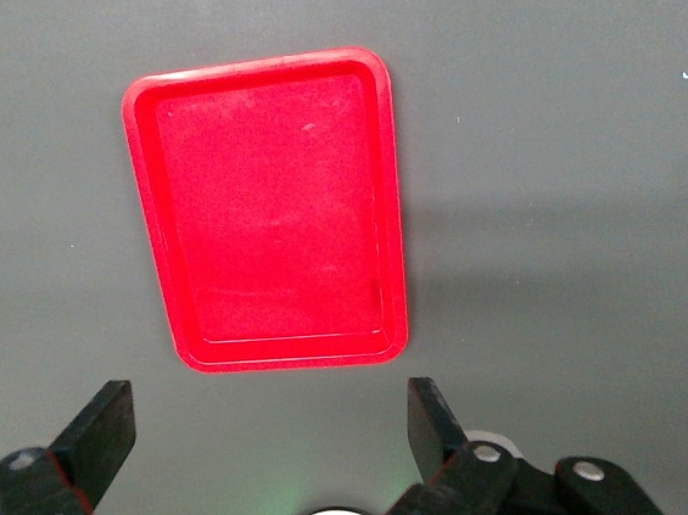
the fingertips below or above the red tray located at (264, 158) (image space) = below
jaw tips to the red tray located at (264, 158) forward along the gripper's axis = 342 mm
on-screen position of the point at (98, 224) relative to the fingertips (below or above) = above
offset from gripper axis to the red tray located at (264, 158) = 29 mm left and 109 mm up
